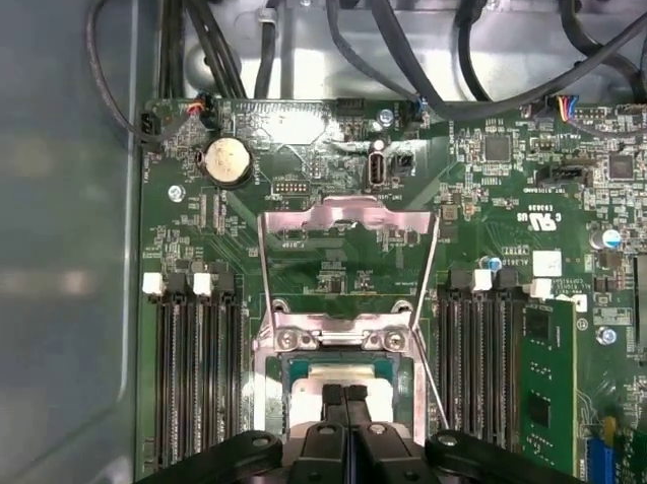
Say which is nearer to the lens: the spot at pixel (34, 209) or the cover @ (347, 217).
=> The spot at pixel (34, 209) is the nearer one.
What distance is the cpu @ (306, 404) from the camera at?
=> 16.6cm, roughly.
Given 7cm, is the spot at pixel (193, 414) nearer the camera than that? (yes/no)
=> no
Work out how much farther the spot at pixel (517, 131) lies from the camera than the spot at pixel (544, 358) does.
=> The gap is 2.7cm.
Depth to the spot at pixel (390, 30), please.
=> The camera is 13.1cm from the spot at pixel (390, 30).
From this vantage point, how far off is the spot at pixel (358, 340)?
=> It's roughly 17.4cm from the lens.
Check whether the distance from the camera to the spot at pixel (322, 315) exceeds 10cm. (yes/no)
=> yes
